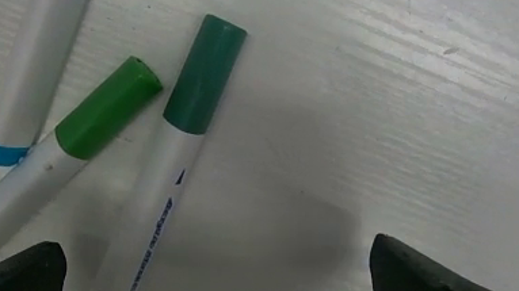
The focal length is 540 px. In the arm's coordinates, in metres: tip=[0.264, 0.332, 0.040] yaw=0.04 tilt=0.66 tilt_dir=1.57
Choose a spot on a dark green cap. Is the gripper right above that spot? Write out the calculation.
Dark green cap: at (206, 71)
Going straight down, the gripper lands at: (215, 239)
Offset right in the picture ≈ -0.001 m
Offset up in the picture ≈ 0.049 m
Picture right, in the arm's axes = (cos(yaw), sin(yaw)) = (cos(0.04), sin(0.04)) = (0.999, 0.040)
Picture up, in the arm's axes = (-sin(yaw), cos(yaw)) = (-0.040, 0.999)
Move = offset right × picture right + offset up × picture up = -0.001 × (0.999, 0.040) + 0.049 × (-0.040, 0.999) = (-0.003, 0.049) m
New position = tip + move = (0.264, 0.332) + (-0.003, 0.049) = (0.261, 0.381) m
Length of the move = √((-0.003)² + 0.049²) = 0.049 m
Lined up (within 0.02 m)? 0.049 ≥ 0.02, so no
